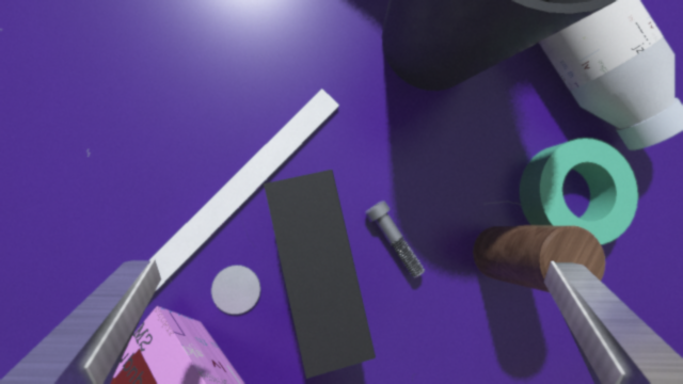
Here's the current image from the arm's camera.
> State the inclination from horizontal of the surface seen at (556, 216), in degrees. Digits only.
0
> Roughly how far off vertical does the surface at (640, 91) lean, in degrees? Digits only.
48
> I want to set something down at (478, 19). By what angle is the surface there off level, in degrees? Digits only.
83
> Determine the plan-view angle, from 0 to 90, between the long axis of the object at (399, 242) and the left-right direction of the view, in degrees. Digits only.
56
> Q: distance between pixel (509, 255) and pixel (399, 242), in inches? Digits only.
2
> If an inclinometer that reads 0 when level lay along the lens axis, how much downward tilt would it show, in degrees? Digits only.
81
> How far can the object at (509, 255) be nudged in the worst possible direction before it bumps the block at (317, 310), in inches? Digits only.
3
